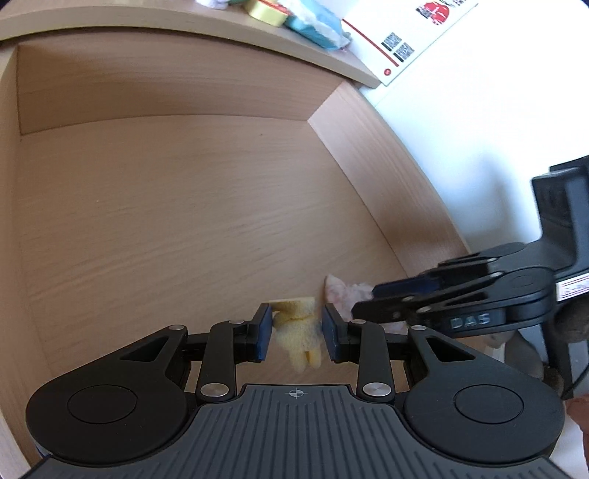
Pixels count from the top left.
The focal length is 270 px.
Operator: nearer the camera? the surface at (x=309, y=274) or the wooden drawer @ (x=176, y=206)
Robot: The wooden drawer @ (x=176, y=206) is closer to the camera.
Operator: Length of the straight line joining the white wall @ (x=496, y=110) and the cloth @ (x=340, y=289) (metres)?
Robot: About 0.313 m, straight-line.
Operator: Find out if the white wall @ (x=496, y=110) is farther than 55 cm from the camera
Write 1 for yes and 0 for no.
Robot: 0
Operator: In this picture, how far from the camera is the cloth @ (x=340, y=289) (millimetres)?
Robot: Its depth is about 264 mm.
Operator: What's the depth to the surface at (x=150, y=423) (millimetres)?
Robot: Maybe 45 mm.
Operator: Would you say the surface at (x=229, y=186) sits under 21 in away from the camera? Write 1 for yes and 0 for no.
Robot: 1
